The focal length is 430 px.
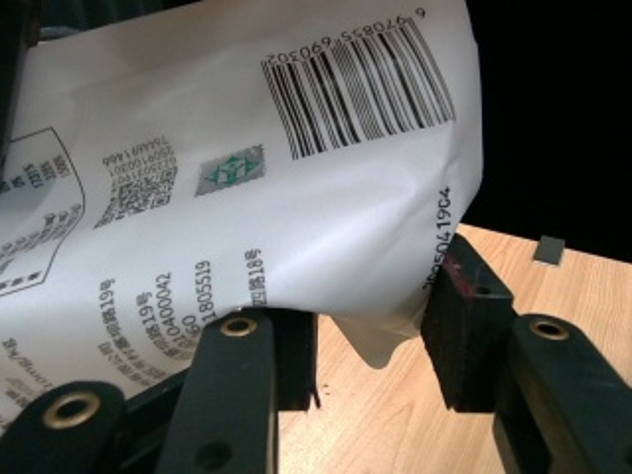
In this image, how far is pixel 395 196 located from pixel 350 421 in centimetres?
19.3

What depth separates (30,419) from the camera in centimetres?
5.3

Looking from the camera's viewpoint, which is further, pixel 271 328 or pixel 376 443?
pixel 376 443

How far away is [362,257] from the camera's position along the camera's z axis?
75mm

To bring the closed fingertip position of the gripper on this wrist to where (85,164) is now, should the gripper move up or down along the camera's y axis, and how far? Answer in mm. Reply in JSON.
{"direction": "up", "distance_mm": 20}

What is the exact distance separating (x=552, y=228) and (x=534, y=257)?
0.60 meters

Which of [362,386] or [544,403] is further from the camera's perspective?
[362,386]

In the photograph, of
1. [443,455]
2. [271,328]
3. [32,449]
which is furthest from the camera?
[443,455]

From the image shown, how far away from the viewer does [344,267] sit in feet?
0.24

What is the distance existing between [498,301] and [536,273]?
12.15 inches

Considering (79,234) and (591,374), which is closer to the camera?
(591,374)

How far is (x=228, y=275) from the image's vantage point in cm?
7.4

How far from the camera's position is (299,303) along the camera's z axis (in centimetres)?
7.4

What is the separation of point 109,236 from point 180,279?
18 millimetres

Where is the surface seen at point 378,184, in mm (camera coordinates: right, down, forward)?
(11, -9, 74)

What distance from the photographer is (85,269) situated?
74 mm

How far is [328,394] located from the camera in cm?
25.1

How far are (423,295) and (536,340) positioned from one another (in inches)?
0.91

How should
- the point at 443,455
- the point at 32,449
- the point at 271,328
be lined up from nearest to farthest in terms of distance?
the point at 32,449 → the point at 271,328 → the point at 443,455

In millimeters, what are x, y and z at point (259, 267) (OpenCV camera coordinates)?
(-10, 5, 74)

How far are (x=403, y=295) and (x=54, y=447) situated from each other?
5.9 cm

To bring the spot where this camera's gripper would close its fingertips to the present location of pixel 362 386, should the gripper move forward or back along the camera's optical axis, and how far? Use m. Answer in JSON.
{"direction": "forward", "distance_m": 0.142}

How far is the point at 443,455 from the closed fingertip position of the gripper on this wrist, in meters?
0.15

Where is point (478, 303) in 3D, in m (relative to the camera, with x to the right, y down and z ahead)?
(0.027, 0.011, 0.071)

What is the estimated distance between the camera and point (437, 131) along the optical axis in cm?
7.5

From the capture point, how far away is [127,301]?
7.4 cm

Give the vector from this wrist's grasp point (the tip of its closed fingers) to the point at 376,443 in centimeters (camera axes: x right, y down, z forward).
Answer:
(1.9, 10.1, 11.0)
